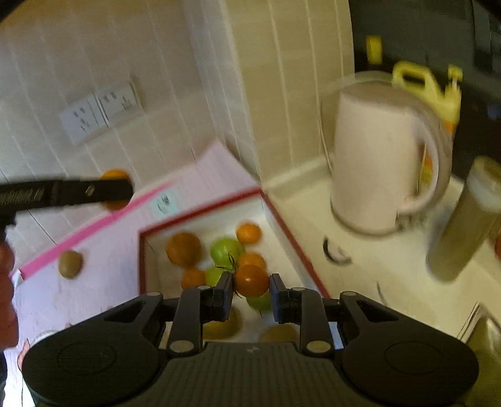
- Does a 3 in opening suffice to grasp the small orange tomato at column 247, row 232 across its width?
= yes
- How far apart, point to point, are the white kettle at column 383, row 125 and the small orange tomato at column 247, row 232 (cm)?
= 25.8
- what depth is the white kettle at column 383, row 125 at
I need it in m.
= 0.246
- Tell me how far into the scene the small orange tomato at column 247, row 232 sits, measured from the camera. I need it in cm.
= 37.2
